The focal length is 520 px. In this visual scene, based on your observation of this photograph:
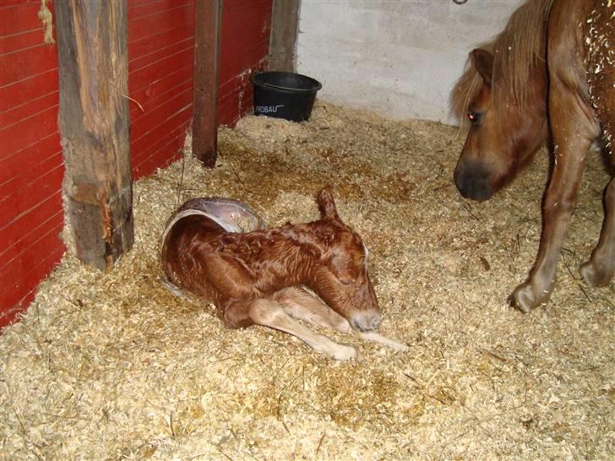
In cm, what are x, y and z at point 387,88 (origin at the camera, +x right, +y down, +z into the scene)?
(100, -179, 651)

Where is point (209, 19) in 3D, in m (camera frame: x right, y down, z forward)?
(-0.78, -1.68, 4.13)

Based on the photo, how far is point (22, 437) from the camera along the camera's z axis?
235 cm

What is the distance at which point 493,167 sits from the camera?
4.13m

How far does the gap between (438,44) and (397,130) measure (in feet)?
3.64

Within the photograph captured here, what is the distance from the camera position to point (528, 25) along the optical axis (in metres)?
3.45

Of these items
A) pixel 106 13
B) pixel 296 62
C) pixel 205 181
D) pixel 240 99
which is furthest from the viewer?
pixel 296 62

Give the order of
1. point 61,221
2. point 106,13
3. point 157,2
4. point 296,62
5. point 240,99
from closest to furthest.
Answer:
1. point 106,13
2. point 61,221
3. point 157,2
4. point 240,99
5. point 296,62

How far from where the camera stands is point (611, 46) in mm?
2746

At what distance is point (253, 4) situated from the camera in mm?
5422

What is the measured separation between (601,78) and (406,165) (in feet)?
8.48

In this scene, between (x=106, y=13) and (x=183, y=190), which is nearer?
(x=106, y=13)

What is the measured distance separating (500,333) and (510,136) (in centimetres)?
154

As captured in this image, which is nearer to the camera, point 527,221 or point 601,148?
point 527,221

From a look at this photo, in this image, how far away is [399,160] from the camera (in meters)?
5.42

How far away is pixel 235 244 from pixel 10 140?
49.1 inches

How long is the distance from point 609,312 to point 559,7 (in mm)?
2060

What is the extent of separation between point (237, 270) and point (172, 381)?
0.69 metres

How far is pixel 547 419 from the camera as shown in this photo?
277 centimetres

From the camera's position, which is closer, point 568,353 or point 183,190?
point 568,353

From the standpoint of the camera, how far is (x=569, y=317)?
349 centimetres

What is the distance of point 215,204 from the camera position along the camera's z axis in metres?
3.62

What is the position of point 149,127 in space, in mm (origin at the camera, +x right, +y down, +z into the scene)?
(-1195, -774, 3912)
